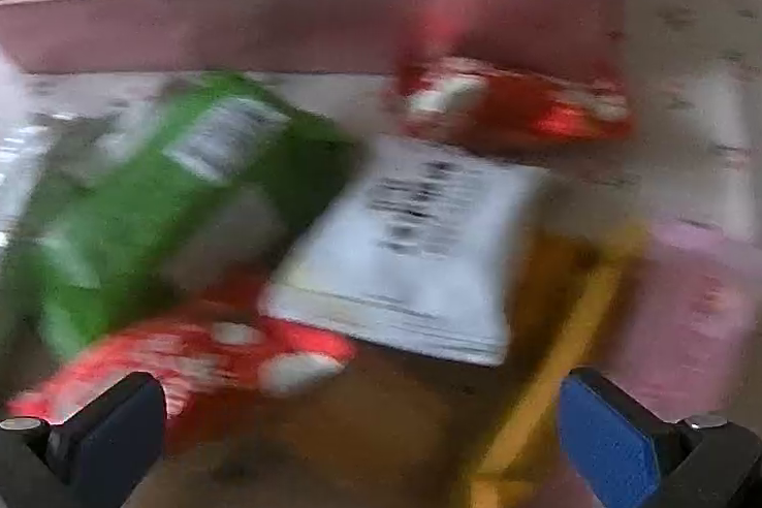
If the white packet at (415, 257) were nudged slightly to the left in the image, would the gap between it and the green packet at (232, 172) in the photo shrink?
yes
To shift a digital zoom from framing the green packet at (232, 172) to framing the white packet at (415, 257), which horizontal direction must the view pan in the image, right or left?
right
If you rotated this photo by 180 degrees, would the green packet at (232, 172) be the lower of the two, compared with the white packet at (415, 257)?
yes
